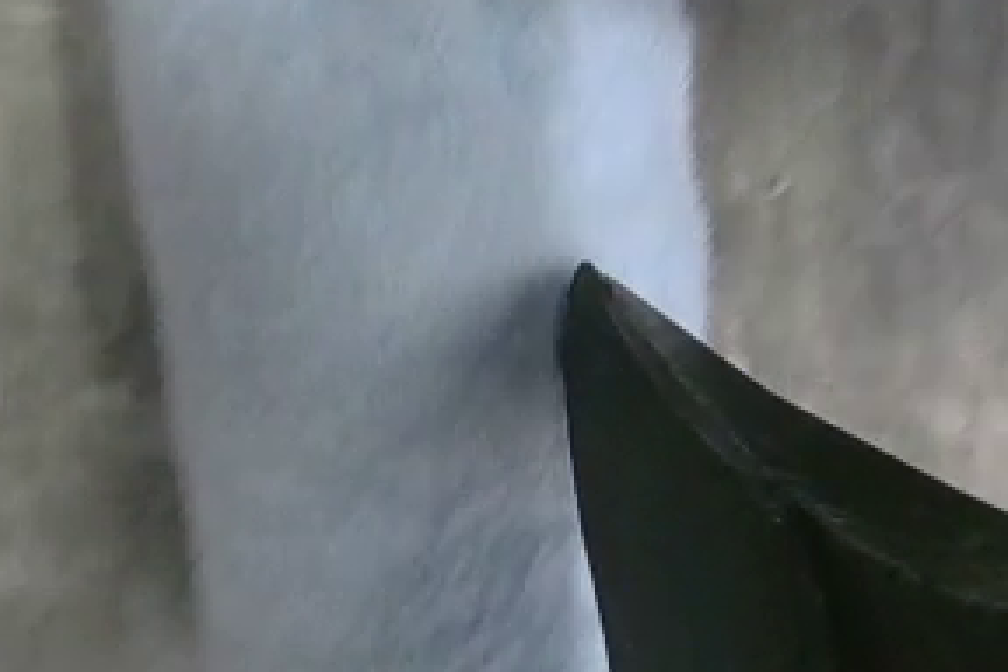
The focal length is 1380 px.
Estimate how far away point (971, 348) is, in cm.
24.9
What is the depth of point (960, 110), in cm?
23.6
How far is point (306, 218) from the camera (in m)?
0.15
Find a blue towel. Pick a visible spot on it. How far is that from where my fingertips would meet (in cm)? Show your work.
Where the fingertips would meet: at (265, 307), depth ~ 14.9 cm
Blue towel: at (376, 159), depth ~ 15.1 cm
Forward = object depth - fingertip depth = 15.1 - 14.9 = 0.2 cm
Right of the fingertips ~ 1.2 cm
Down from the fingertips ~ -1.6 cm
Total distance = sqrt(forward**2 + right**2 + down**2) = sqrt(0.2**2 + 1.2**2 + (-1.6)**2) = 2.0 cm
